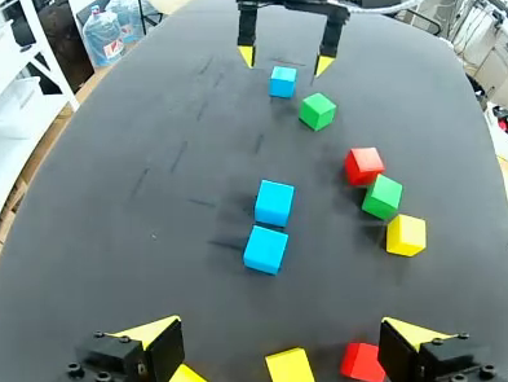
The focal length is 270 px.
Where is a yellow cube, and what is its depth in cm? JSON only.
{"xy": [288, 368], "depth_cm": 18.6}
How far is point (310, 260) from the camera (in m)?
0.253
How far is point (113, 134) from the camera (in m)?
0.295
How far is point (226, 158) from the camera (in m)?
0.291
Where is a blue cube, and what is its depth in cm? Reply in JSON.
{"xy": [265, 242], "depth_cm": 22.6}
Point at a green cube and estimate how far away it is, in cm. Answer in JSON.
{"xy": [384, 196], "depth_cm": 25.3}
